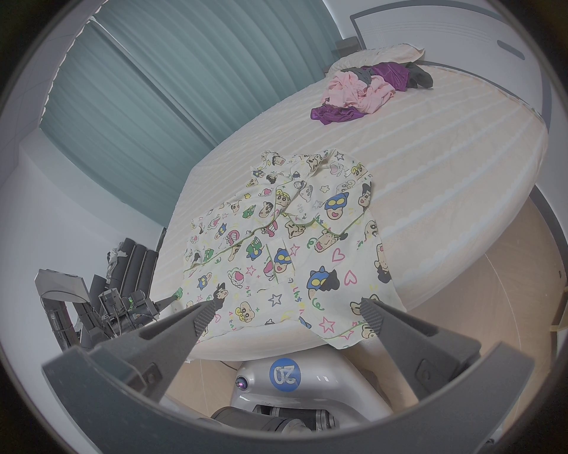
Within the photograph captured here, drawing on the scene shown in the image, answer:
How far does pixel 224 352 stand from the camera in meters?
0.286

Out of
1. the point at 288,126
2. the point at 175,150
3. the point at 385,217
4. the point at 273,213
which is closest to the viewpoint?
the point at 385,217

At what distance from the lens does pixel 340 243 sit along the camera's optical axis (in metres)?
0.242

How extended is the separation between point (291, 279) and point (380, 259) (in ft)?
0.489

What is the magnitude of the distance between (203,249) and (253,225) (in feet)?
0.697

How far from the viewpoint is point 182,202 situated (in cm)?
90.9

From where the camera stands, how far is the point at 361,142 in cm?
35.3

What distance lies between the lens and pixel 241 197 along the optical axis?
47.7 cm

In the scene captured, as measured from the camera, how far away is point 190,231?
0.599 metres

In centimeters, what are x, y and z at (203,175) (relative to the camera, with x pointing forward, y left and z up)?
(92.3, 53.4, 34.8)

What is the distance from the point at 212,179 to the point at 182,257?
0.455 m

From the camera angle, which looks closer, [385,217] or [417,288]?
[417,288]

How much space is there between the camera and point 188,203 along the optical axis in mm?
815

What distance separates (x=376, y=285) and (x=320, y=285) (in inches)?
3.28

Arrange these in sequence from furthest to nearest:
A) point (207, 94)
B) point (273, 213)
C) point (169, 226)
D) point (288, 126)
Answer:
point (207, 94), point (169, 226), point (288, 126), point (273, 213)

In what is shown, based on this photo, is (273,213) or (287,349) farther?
(273,213)

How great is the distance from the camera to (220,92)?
108.8cm

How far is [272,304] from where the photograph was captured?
0.845 ft

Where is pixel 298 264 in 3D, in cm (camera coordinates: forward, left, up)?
(26.8, -2.6, -6.6)

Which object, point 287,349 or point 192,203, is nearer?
point 287,349

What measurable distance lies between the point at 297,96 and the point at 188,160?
4.546 ft

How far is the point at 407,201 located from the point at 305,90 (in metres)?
1.209

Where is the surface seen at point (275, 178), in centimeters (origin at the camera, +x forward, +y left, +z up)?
(43.9, 2.4, 14.5)
